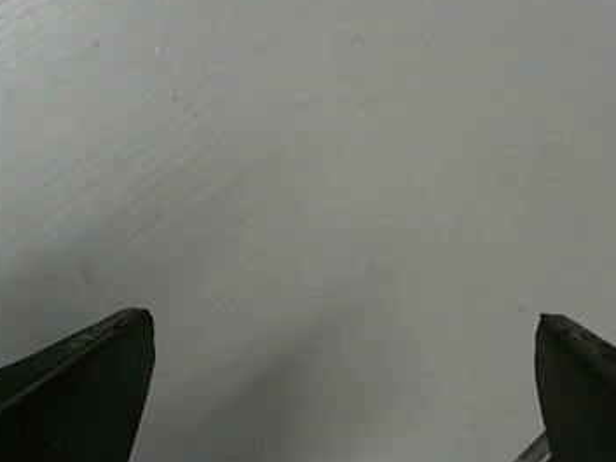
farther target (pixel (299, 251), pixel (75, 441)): pixel (299, 251)
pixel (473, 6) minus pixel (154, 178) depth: 0.05 meters
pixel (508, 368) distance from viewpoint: 0.33 meters
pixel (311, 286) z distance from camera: 0.28 meters
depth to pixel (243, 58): 0.26 meters
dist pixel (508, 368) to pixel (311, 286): 0.12 meters
